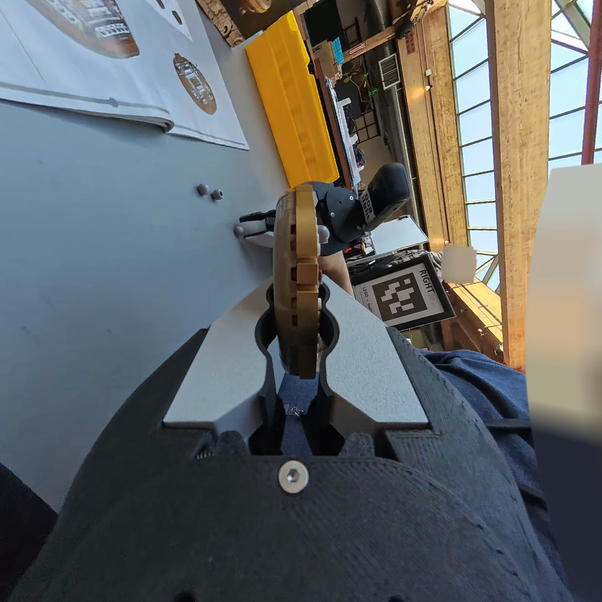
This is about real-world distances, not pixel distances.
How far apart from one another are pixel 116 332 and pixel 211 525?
0.402ft

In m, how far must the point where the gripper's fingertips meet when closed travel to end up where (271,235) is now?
0.15

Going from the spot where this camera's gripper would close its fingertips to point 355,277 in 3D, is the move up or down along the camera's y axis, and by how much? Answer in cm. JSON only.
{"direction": "up", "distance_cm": 7.7}

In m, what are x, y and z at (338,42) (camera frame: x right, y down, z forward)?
(0.698, -4.854, 4.748)

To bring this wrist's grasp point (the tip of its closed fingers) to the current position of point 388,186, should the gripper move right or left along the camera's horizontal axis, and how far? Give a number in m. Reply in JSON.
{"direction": "right", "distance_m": 0.094}

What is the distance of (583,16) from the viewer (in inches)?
158.13

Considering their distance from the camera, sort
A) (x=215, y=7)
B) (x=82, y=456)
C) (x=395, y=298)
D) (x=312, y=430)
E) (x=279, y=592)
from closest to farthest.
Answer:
(x=279, y=592), (x=82, y=456), (x=312, y=430), (x=215, y=7), (x=395, y=298)

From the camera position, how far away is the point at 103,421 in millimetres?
118

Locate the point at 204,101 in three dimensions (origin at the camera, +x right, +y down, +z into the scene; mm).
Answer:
(-108, -222, 282)

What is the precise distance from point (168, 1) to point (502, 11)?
15.941ft

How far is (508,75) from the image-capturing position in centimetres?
322.6

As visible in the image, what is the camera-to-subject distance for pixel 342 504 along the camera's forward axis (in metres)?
0.05

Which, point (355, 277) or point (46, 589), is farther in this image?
point (355, 277)

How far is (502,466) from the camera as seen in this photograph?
0.06 m

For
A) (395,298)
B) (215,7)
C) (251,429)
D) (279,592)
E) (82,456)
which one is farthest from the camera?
(395,298)

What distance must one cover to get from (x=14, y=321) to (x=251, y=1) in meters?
0.49

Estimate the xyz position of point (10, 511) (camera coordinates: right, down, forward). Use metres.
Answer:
(-0.086, 0.062, 0.075)

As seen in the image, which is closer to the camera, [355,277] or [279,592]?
[279,592]

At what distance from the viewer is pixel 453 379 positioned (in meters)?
0.33

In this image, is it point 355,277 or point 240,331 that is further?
point 355,277

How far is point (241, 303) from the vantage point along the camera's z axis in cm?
10.9

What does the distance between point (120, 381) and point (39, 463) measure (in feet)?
0.13

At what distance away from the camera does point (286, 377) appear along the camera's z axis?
0.32 meters

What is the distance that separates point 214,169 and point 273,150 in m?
0.29

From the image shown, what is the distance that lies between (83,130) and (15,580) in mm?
192

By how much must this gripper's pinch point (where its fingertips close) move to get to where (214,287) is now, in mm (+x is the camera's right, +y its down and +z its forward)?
(-76, 2, 69)

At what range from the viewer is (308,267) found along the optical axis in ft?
0.31
